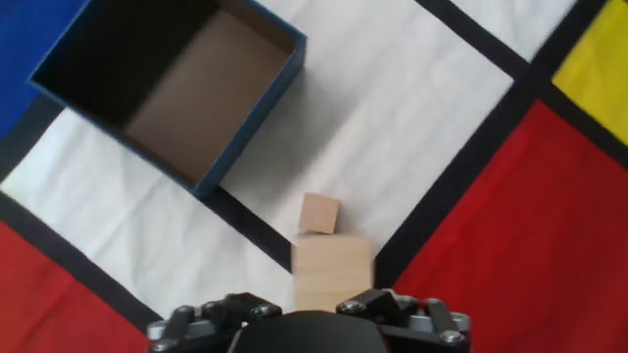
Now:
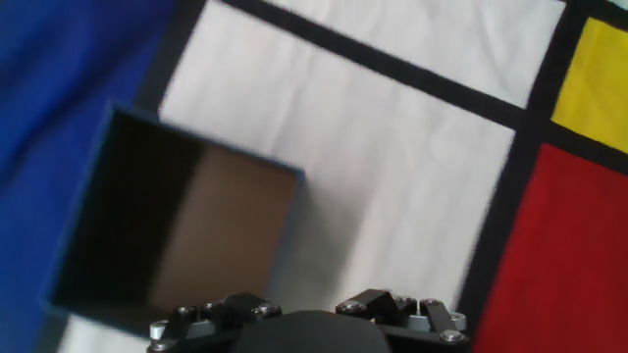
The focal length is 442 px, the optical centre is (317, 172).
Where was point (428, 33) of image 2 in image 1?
out of view
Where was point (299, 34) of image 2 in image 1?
out of view
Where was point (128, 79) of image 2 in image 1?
out of view
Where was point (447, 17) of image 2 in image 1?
out of view
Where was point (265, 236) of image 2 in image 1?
[208, 43]
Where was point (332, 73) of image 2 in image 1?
out of view
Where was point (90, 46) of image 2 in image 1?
out of view
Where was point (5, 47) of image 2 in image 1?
out of view
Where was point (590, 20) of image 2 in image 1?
out of view
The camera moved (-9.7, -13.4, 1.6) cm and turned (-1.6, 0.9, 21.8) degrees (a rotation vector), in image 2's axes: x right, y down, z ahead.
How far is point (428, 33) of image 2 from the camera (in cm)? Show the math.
Match in image 1: out of view, so can't triangulate
Depth by eye: about 39.1 cm
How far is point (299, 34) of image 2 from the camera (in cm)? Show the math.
Match in image 1: out of view, so can't triangulate
Depth by eye: about 38.5 cm
